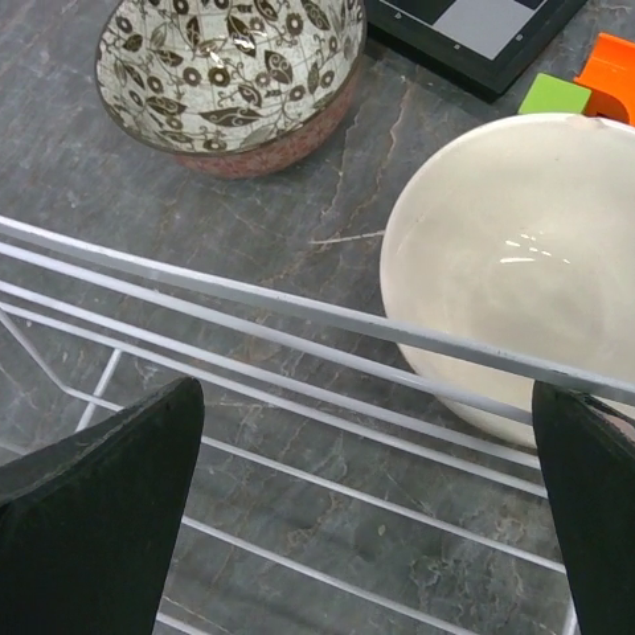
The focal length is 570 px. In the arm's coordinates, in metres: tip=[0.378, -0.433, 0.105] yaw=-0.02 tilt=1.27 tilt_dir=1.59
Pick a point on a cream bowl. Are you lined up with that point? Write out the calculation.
Cream bowl: at (570, 252)
Where the gripper would land if it went straight down: (395, 448)
Error right in the image ≈ 0.076 m
Error up in the image ≈ 0.074 m
Image right, in the arm's axes = (cos(yaw), sin(yaw)) = (cos(-0.02), sin(-0.02)) = (1.000, -0.020)
Image up, in the arm's axes = (-sin(yaw), cos(yaw)) = (0.020, 1.000)
Move = error right · image right + error up · image up = 0.076 · (1.000, -0.020) + 0.074 · (0.020, 1.000) = (0.077, 0.072) m
Goal = tip + move = (0.378, -0.433) + (0.077, 0.072) = (0.455, -0.361) m
Distance to move = √(0.077² + 0.072²) = 0.105 m
Lined up (within 0.02 m)? 0.105 ≥ 0.02, so no
